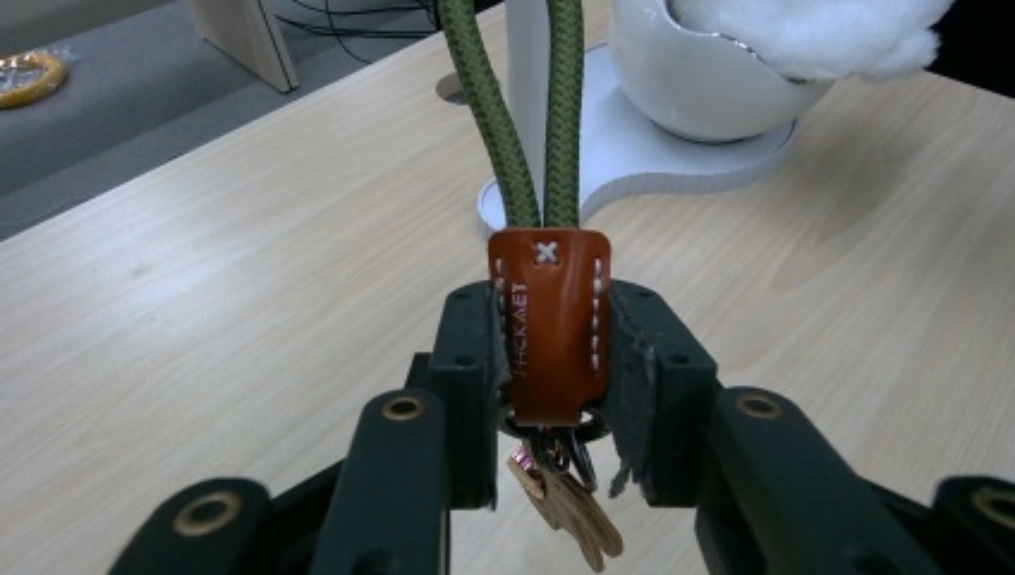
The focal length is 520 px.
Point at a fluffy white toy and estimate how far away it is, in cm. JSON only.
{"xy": [819, 39], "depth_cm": 24.5}
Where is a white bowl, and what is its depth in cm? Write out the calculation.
Position in the image: (700, 82)
Edge pixels: (612, 40), (784, 123)
Size in the image = √((784 - 612)² + (123 - 40)²) = 191 px
Physical size ≈ 10.7 cm
Distance from the camera = focal length × physical size / size in the image = 520 × 10.7 / 191 = 29.1 cm
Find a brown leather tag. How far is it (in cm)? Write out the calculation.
Position in the image: (546, 259)
Edge pixels: (549, 228), (549, 425)
Size in the image = 425 - 228 = 197 px
Physical size ≈ 3.3 cm
Distance from the camera = focal length × physical size / size in the image = 520 × 3.3 / 197 = 8.7 cm
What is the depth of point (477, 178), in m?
0.327
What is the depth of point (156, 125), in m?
1.492
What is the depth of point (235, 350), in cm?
25.5
